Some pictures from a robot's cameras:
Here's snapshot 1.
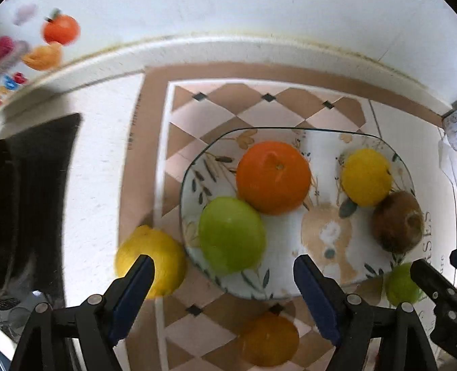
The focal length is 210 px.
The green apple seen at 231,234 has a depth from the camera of 14 centimeters.
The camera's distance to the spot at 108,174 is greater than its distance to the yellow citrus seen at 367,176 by 5 centimeters.
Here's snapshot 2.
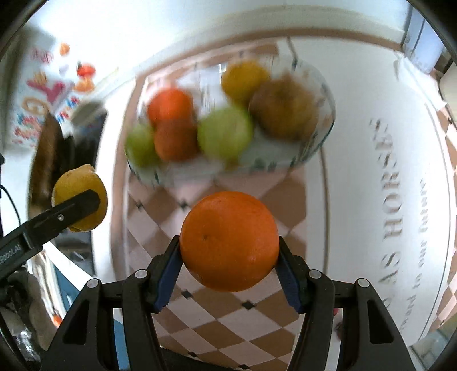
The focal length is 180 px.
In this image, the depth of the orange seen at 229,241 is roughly 8 centimeters.
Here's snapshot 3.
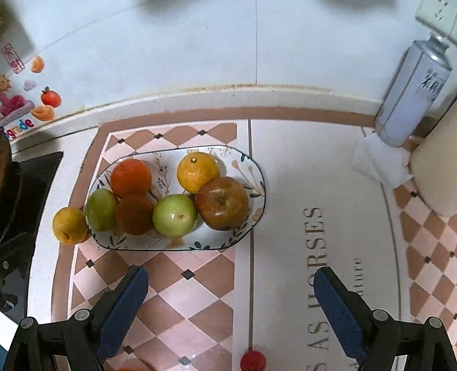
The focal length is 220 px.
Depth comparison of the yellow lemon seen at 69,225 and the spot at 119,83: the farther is the spot at 119,83.
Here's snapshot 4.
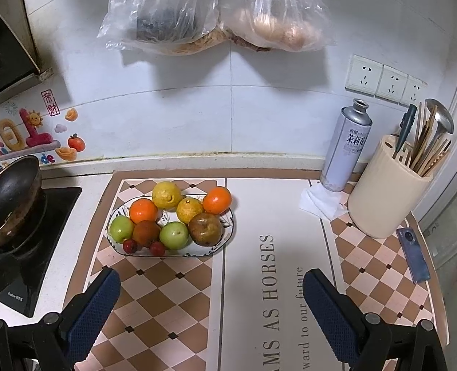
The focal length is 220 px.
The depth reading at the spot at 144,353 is 29 centimeters.
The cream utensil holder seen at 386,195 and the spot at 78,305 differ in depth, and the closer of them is the spot at 78,305.
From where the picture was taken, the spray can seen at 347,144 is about 46 centimeters away.
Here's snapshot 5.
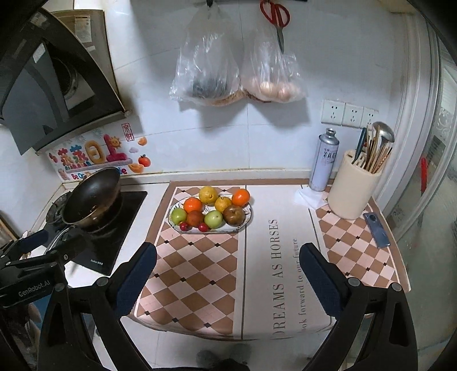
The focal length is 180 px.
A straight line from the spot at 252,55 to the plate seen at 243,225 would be 48 centimeters long.
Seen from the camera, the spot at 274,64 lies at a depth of 34 centimeters.
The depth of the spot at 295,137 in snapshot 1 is 20 centimeters.
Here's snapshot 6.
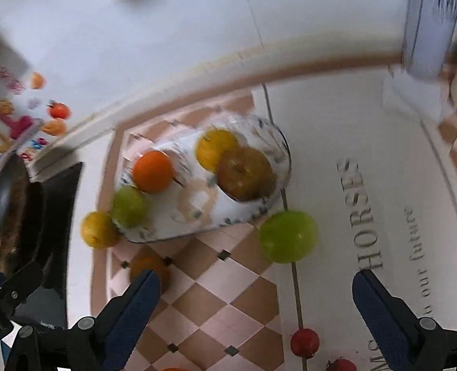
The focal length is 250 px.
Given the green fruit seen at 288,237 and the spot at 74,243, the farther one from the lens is the spot at 74,243.
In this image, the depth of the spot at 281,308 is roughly 24 centimeters.
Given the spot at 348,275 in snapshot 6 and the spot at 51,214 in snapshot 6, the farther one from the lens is the spot at 51,214 in snapshot 6.
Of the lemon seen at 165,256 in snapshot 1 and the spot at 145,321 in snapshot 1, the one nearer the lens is the lemon seen at 165,256 in snapshot 1.
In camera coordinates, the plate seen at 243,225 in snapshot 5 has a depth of 52 centimeters.
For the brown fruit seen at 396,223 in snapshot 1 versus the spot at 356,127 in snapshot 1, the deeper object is the spot at 356,127 in snapshot 1.
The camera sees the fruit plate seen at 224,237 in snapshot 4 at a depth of 44 centimeters.
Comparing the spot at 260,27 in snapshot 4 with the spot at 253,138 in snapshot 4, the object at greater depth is the spot at 253,138 in snapshot 4.
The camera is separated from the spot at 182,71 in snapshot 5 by 34 centimeters.
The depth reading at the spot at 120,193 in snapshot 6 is 32 centimeters.
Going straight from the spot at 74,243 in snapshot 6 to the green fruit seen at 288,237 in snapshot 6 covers 42 centimeters.
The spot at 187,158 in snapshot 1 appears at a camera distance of 22 centimeters.
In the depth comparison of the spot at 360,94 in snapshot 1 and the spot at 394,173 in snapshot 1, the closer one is the spot at 394,173 in snapshot 1.
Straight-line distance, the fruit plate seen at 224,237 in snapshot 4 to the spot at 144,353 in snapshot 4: 27 centimeters.
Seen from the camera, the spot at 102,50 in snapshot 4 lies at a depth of 36 centimeters.
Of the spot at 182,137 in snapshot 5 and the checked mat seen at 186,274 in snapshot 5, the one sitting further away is the spot at 182,137 in snapshot 5.
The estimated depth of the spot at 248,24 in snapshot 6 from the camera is 33 centimeters.
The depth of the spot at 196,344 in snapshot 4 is 31 centimeters.
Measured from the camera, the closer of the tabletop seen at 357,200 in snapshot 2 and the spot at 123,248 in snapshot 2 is the tabletop seen at 357,200 in snapshot 2.
